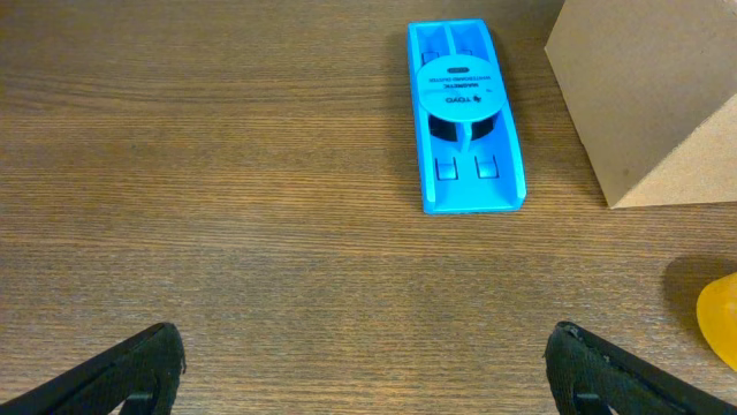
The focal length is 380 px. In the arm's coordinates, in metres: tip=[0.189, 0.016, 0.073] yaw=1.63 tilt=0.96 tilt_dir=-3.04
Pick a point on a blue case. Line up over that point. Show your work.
Blue case: at (472, 171)
Going straight down, the gripper lands at: (376, 372)
Offset right in the picture ≈ 0.053 m
Offset up in the picture ≈ 0.101 m
Picture right, in the arm's axes = (cos(yaw), sin(yaw)) = (cos(1.63), sin(1.63)) = (-0.059, 0.998)
Picture up, in the arm's axes = (-sin(yaw), cos(yaw)) = (-0.998, -0.059)
Move = offset right · picture right + offset up · picture up = 0.053 · (-0.059, 0.998) + 0.101 · (-0.998, -0.059) = (-0.104, 0.047) m
Target = tip + move = (0.189, 0.016) + (-0.104, 0.047) = (0.085, 0.063) m
Distance to move = √((-0.104)² + 0.047²) = 0.114 m
Lined up already (within 0.02 m)? 0.114 ≥ 0.02, so no
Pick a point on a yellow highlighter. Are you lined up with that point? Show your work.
Yellow highlighter: at (717, 299)
Going straight down, the gripper lands at: (376, 372)
Offset right in the picture ≈ 0.152 m
Offset up in the picture ≈ 0.029 m
Picture right, in the arm's axes = (cos(yaw), sin(yaw)) = (cos(1.63), sin(1.63)) = (-0.059, 0.998)
Picture up, in the arm's axes = (-sin(yaw), cos(yaw)) = (-0.998, -0.059)
Move = offset right · picture right + offset up · picture up = 0.152 · (-0.059, 0.998) + 0.029 · (-0.998, -0.059) = (-0.038, 0.150) m
Target = tip + move = (0.189, 0.016) + (-0.038, 0.150) = (0.151, 0.166) m
Distance to move = √((-0.038)² + 0.150²) = 0.155 m
Lined up (within 0.02 m)? 0.155 ≥ 0.02, so no
